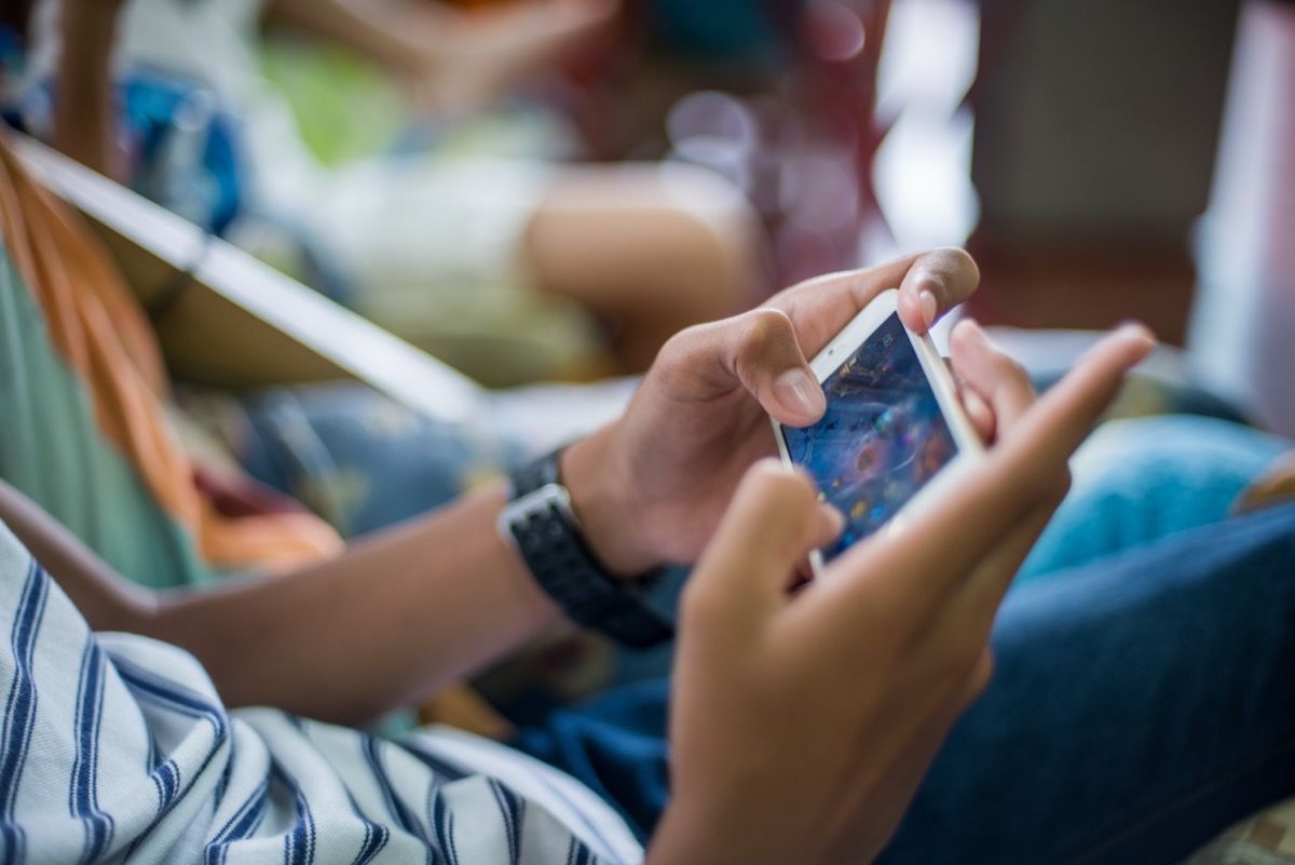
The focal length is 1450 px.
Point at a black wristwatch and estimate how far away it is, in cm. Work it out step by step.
Pixel: (574, 559)
Edge pixels: (512, 476), (643, 648)
Span in the image = √((643 − 512)² + (648 − 476)²) = 216 px
True span ≈ 6.8 cm
Distance from the camera = focal length × true span ÷ span in the image = 1450 × 6.8 ÷ 216 = 45.6 cm
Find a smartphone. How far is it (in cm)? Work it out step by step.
Pixel: (880, 427)
Edge pixels: (817, 573), (898, 292)
Span in the image = √((898 − 817)² + (573 − 292)²) = 292 px
True span ≈ 7.4 cm
Distance from the camera = focal length × true span ÷ span in the image = 1450 × 7.4 ÷ 292 = 36.7 cm
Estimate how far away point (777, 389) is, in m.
0.360
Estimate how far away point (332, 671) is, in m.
0.472
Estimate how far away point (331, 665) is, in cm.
47.1
